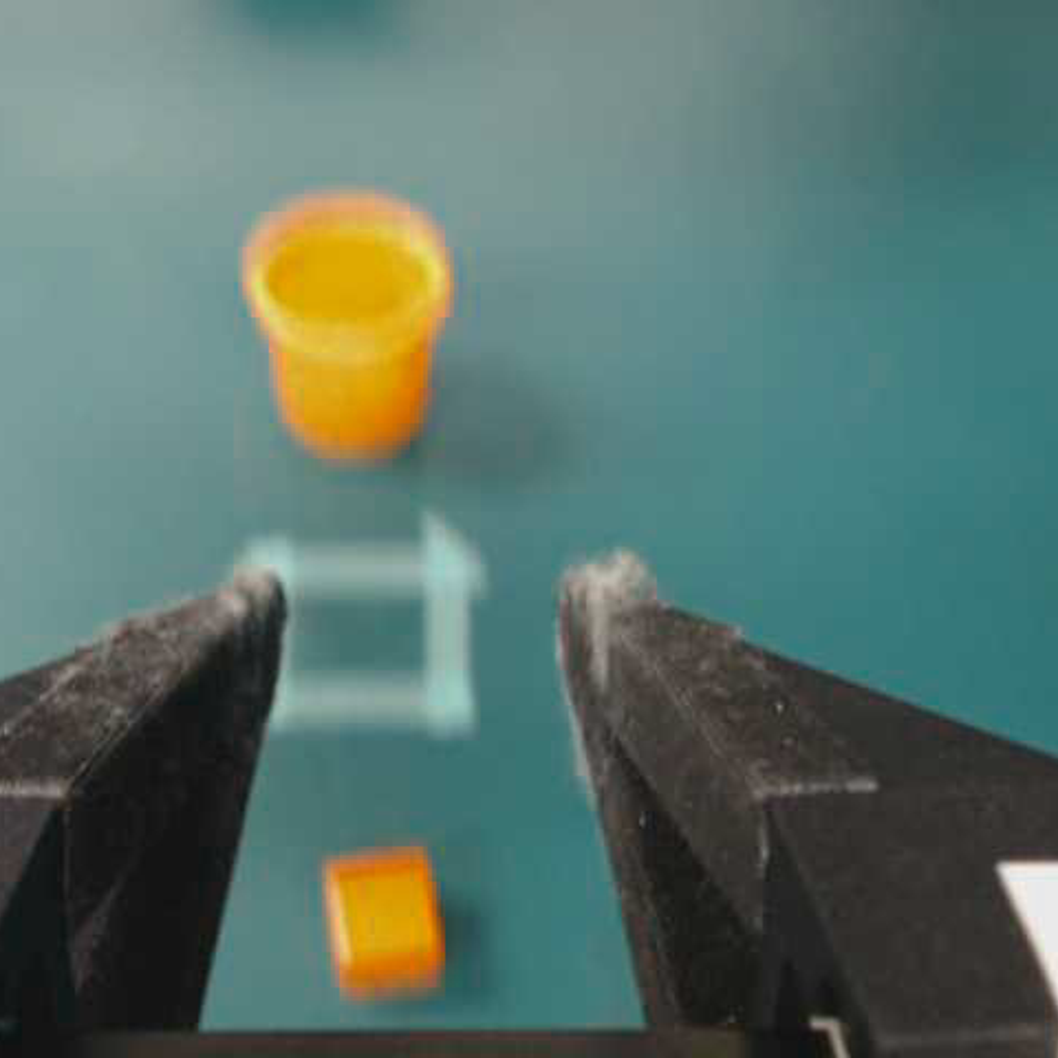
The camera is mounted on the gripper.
### Let's figure out how wide the small orange cube block at (x=380, y=893) is.
1.1 inches

### How far is the small orange cube block at (x=380, y=893) from where the picture was taken?
13.9 inches

